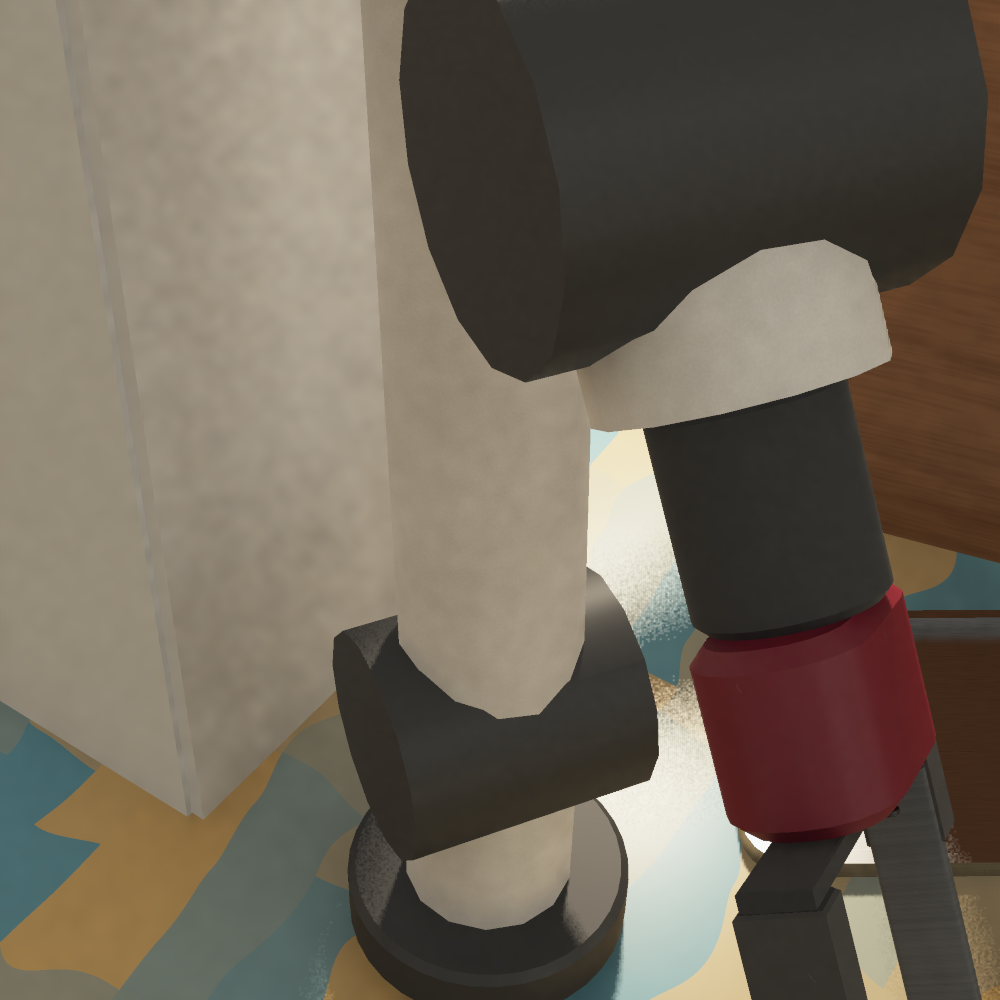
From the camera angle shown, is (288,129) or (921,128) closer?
(921,128)

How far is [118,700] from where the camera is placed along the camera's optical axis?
2.965 ft

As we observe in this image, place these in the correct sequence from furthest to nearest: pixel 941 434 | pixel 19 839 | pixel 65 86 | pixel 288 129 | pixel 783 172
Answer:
pixel 941 434 → pixel 19 839 → pixel 288 129 → pixel 65 86 → pixel 783 172

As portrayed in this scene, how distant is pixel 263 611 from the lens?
2.946ft

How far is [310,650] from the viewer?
957 millimetres

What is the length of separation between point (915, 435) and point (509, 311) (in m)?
0.656

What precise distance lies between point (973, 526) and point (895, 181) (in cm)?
68.5

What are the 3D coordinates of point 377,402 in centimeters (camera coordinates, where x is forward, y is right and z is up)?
(91.1, -6.4, 5.1)

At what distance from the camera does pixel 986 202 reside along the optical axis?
3.082ft

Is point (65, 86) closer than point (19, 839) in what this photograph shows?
Yes

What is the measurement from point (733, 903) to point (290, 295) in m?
0.381

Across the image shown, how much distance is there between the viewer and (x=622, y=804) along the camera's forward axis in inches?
37.18

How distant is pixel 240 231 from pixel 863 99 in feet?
1.281

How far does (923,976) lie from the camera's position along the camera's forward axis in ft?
1.775

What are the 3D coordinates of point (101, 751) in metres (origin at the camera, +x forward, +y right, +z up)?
(0.950, -0.216, -0.136)

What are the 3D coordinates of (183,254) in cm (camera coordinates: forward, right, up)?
(72.7, -13.1, 10.2)

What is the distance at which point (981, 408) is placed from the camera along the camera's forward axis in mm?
1023

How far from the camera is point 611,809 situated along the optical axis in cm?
94.2

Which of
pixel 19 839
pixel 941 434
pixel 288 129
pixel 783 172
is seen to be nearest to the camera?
pixel 783 172

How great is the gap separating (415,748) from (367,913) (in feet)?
0.506

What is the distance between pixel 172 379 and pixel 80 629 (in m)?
0.188

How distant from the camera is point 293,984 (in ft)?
2.817
